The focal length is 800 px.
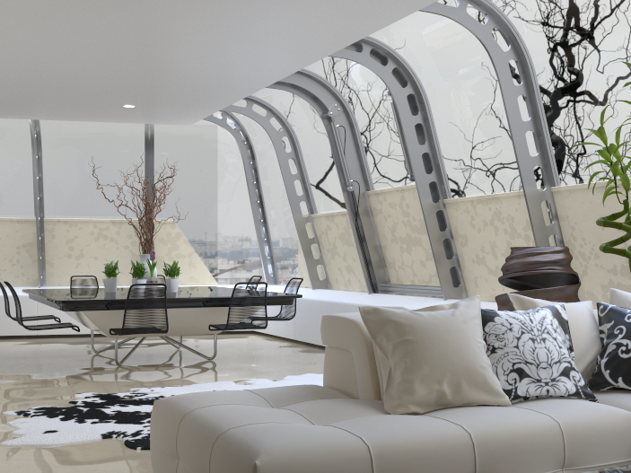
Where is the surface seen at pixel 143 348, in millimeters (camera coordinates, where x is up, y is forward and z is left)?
(-1424, 10123, 2183)

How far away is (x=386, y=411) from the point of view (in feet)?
11.4

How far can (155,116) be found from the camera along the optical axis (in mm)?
9941

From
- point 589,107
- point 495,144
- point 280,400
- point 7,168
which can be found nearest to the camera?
point 280,400

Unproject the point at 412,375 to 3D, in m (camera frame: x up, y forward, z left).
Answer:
(-0.61, 3.45, -0.42)

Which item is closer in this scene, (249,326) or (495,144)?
(495,144)

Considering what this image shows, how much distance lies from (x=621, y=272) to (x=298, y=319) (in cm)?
519

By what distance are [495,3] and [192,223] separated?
6953mm

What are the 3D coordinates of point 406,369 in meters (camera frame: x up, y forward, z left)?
(-0.58, 3.48, -0.40)

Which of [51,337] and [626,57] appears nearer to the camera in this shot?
[626,57]

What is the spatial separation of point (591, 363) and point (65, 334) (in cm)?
905

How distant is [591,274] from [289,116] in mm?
5089

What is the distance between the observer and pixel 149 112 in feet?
31.8

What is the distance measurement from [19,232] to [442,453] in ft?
32.5

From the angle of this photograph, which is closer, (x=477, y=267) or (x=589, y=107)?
(x=589, y=107)

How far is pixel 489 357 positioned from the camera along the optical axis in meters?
3.70

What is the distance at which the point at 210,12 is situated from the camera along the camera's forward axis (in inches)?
227

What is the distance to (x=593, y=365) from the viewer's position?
13.0 ft

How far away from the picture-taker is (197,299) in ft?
25.8

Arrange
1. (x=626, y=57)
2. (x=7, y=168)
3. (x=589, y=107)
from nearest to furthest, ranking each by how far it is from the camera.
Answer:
(x=626, y=57) < (x=589, y=107) < (x=7, y=168)

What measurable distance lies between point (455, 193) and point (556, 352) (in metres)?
4.28

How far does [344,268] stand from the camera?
406 inches

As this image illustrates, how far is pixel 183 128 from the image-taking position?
11664mm
